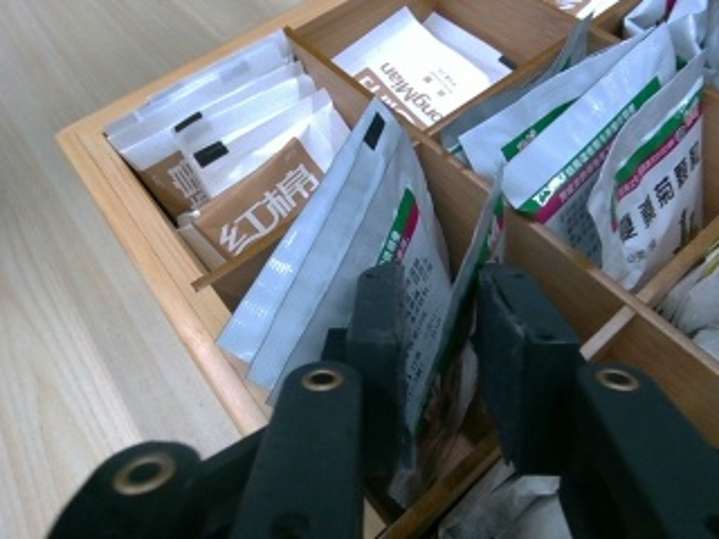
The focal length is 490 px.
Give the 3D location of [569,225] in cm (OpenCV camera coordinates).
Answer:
(5.1, -1.1, 11.5)

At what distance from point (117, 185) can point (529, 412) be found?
12.4cm

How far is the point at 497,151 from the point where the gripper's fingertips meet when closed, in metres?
0.04

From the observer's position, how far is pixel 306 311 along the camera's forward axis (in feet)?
0.33

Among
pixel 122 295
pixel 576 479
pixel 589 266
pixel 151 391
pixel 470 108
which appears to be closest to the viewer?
pixel 576 479

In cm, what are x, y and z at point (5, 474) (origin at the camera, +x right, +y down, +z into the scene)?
(-12.3, 7.2, 17.9)

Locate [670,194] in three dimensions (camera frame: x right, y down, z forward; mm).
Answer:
(84, -20, 126)

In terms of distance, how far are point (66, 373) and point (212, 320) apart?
0.384 ft

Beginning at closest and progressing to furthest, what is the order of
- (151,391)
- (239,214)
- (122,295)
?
(239,214) → (151,391) → (122,295)

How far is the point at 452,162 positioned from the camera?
0.12 meters

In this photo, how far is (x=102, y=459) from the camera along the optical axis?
0.18m

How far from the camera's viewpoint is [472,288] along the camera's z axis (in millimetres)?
97

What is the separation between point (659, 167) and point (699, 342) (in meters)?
0.05

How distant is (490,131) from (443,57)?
0.08m

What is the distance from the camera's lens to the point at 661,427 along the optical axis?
55 mm

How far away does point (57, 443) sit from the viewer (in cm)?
18.2

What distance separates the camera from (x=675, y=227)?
5.08 inches

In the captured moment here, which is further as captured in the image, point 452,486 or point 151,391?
point 151,391

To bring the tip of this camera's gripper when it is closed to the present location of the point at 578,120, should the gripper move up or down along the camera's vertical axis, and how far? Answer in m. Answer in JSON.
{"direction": "up", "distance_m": 0.043}

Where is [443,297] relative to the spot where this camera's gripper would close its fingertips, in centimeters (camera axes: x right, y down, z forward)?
(0.5, 0.1, 1.4)

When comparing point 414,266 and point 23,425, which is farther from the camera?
point 23,425

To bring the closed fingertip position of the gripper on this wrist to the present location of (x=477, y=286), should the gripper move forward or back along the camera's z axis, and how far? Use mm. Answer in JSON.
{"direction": "back", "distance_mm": 17}

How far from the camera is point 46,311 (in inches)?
8.38

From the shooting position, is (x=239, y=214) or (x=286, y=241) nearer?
(x=286, y=241)

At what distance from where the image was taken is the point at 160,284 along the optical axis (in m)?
0.12

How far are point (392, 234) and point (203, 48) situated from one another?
0.790 ft

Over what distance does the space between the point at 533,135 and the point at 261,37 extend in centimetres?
9.9
